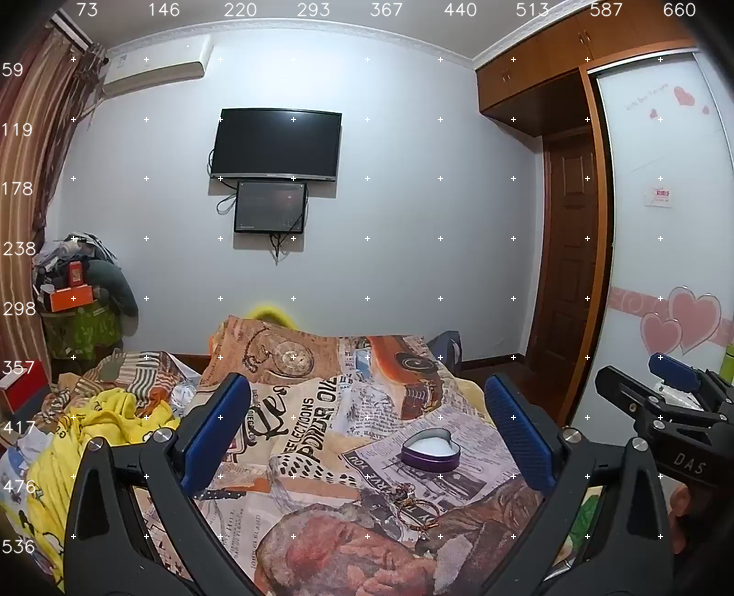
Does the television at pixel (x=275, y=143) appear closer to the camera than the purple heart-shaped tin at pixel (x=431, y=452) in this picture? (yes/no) No.
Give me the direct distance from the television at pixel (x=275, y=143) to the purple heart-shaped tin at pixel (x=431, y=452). The estimated distance from the purple heart-shaped tin at pixel (x=431, y=452) to the television at pixel (x=275, y=143) is 1.59 meters.
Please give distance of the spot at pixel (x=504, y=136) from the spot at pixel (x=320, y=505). Going straight from the spot at pixel (x=504, y=136) to the spot at pixel (x=320, y=505) covers 2.49 meters.
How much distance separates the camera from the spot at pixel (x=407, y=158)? Along the camera's viewing axis, the spot at pixel (x=407, y=158) is 1.66 meters out.
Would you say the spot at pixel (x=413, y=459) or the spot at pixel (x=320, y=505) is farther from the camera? Comparing the spot at pixel (x=413, y=459) with the spot at pixel (x=320, y=505), the object at greater depth is the spot at pixel (x=413, y=459).
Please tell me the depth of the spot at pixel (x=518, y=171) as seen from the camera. Seen from the camera, the spot at pixel (x=518, y=171) lies at a depth of 1.92 meters.
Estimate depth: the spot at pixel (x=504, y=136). The camera's distance to the spot at pixel (x=504, y=136) comes out to 1.83 meters.
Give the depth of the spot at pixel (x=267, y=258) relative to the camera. The depth of the spot at pixel (x=267, y=258) is 1.55 meters.
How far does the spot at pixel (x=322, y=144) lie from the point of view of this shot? Along the camera's viewing axis, the spot at pixel (x=322, y=144) is 1.44 meters out.
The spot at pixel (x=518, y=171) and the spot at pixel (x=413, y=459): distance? The direct distance between the spot at pixel (x=518, y=171) and the spot at pixel (x=413, y=459) works out to 2.31 meters.
